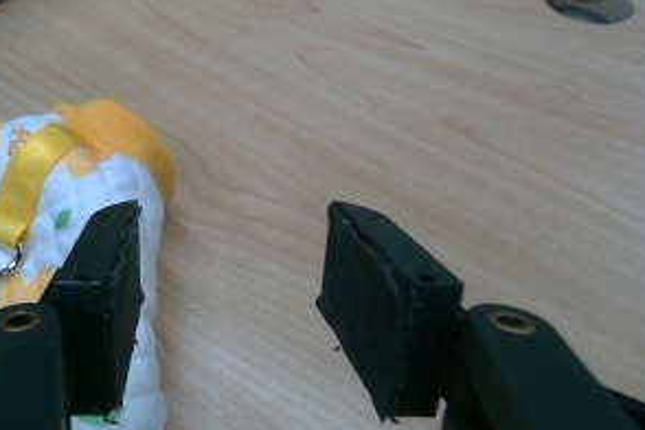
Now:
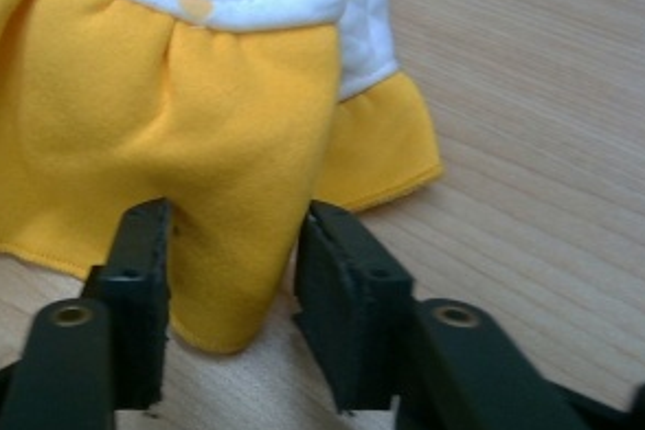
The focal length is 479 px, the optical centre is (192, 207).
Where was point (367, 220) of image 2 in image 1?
hidden
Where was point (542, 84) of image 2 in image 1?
[500, 260]
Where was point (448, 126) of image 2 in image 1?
hidden
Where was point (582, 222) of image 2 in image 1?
hidden
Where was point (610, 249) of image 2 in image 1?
hidden
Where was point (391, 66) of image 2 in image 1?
hidden
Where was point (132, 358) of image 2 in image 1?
on the gripper
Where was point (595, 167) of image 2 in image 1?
hidden
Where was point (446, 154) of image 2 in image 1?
hidden
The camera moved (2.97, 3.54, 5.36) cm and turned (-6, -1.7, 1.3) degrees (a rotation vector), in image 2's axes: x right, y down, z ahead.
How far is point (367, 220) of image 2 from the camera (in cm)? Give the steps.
In image 1: hidden, so can't triangulate
Depth by eye: about 11.0 cm
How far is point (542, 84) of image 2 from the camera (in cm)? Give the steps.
In image 1: (500, 260)
Lens distortion: small
Without the rotation = (500, 260) rotated by (6, 1.7, -1.3) degrees = (519, 203)
Shift in y = 203 - 84 = 119 px
Pixels from centre = 203 - 207 = -4 px
Depth = (focal length * move down - pixels from centre * move ahead) / shift = (479 * 3.54 - (-4) * 5.36) / 119 = (1695.66 - (-21.44)) / 119 = 1717.1 / 119 = 14.4 cm
